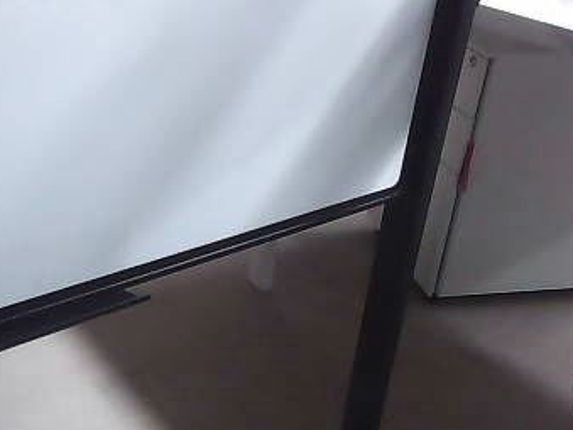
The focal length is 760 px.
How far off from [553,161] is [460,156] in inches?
7.84

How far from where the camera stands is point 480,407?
147.2 centimetres

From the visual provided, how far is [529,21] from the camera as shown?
3.558 ft

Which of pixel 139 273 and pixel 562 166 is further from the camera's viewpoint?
pixel 562 166

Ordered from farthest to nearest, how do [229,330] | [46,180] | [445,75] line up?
[229,330], [445,75], [46,180]

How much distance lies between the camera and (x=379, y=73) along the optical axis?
660 mm

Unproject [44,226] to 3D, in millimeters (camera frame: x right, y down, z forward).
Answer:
(-157, 7, 490)

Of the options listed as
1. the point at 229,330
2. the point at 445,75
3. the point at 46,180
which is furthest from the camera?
the point at 229,330

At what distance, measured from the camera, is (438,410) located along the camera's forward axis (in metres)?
1.451

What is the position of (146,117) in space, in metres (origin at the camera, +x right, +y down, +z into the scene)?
(-0.094, -0.065, 0.512)

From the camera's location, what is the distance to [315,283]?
6.053 feet

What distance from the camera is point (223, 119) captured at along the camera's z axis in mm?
560

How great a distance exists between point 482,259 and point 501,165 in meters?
0.228

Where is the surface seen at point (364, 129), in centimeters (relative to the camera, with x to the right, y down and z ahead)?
(6.7, -7.4, 67.7)

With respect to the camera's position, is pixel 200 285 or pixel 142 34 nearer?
pixel 142 34

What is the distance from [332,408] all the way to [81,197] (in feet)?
3.428

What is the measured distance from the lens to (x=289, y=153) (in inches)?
24.58

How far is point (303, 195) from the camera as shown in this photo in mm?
658

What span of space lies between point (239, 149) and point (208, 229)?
0.218 ft

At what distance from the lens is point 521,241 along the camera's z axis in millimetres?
1725

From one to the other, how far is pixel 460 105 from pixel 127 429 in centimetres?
90.6

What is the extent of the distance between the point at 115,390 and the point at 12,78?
1.088 metres
